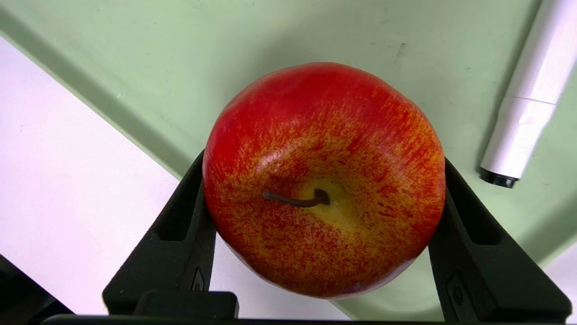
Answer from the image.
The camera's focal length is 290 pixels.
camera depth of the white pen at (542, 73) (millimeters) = 110
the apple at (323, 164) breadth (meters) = 0.07
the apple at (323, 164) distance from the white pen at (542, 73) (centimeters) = 10
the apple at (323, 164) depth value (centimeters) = 7
